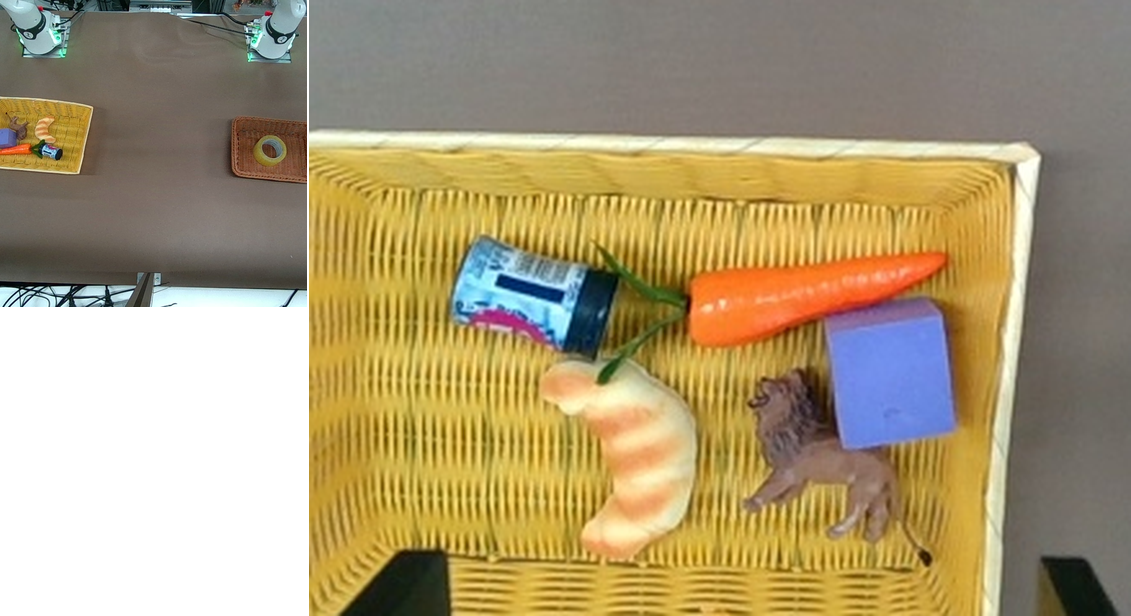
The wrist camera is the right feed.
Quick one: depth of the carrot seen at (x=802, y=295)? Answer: Looks like 0.530 metres.
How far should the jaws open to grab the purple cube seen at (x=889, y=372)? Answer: Maybe 0.061 metres.
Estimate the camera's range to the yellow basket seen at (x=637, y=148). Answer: It's roughly 0.477 metres from the lens.
